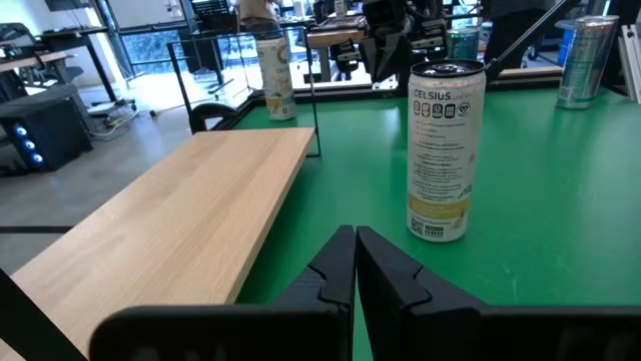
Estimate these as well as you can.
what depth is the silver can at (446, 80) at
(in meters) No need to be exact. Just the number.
0.24
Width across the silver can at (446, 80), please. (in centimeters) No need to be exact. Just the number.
5
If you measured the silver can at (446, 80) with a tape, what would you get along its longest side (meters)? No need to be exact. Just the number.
0.16
